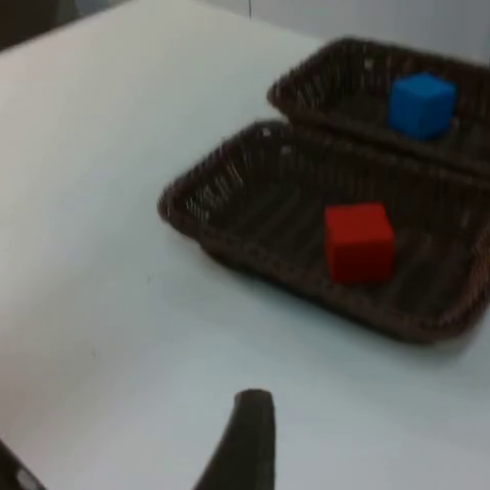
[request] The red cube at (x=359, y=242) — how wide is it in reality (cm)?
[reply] 5.8
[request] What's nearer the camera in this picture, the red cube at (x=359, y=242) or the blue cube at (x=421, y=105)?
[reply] red cube
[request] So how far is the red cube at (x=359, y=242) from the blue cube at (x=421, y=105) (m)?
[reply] 0.231
